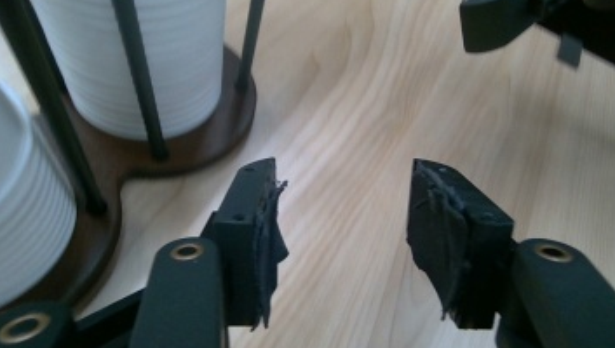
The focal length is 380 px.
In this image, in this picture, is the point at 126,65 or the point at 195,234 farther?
the point at 195,234

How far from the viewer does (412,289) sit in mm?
186

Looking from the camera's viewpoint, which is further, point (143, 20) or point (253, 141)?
point (253, 141)

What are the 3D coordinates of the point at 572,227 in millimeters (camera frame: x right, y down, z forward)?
(164, 33, 232)

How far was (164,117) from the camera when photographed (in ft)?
0.579

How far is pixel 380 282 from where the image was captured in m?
0.185

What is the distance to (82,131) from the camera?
0.601ft

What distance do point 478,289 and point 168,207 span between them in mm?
149

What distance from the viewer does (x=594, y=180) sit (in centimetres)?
26.1

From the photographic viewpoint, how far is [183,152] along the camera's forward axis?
0.621 ft

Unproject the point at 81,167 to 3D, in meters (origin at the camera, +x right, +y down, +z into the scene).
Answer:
(-0.082, -0.002, 0.136)

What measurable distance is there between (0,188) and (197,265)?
8.1 cm

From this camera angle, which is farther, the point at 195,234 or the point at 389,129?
the point at 389,129

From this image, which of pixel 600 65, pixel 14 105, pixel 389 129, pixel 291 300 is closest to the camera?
pixel 14 105

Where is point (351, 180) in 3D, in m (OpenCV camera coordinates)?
(0.025, 0.004, 0.216)

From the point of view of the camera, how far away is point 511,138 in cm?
26.6

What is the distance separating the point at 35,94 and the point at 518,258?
0.414 ft

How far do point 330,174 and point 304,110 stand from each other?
4.9 centimetres

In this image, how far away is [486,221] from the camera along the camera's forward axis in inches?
2.79

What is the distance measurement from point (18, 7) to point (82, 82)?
8.2 centimetres

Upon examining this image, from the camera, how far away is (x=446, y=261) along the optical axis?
0.081 metres

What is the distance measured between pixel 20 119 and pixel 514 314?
0.144 metres

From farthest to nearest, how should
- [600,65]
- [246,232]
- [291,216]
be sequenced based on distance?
[600,65]
[291,216]
[246,232]
